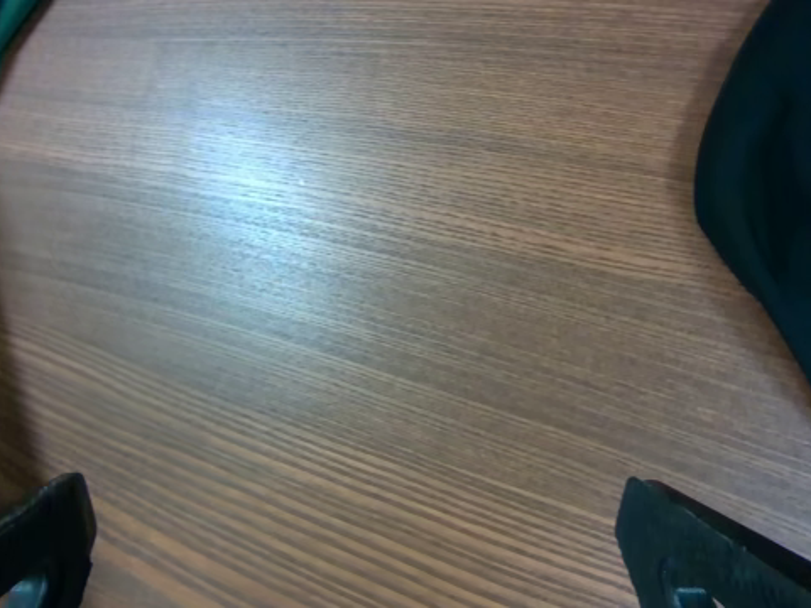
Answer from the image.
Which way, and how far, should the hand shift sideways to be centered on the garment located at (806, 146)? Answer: 0.177 m right
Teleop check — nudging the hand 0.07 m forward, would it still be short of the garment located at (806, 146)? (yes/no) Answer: yes
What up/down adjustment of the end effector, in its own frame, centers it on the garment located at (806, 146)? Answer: 0.038 m up
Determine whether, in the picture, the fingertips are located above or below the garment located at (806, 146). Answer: below
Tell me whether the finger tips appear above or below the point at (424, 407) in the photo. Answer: below
